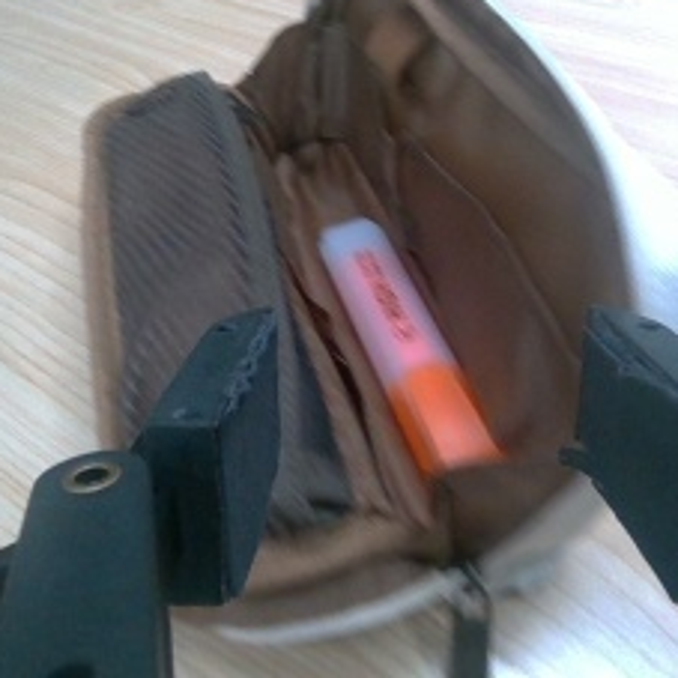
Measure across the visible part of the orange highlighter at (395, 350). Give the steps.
Physical size ≈ 2.3 cm
Edges: (372, 362), (436, 330)
Size in the image = √((436 - 372)² + (362 - 330)²) = 72 px
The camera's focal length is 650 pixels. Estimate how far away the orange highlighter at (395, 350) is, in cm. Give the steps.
Depth = focal length × physical size / size in the image = 650 × 2.3 / 72 = 20.8 cm
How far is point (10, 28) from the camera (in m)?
0.44
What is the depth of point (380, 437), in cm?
18.9
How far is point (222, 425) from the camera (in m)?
0.07
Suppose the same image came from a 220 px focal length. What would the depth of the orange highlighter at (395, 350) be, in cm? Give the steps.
Depth = focal length × physical size / size in the image = 220 × 2.3 / 72 = 7.0 cm
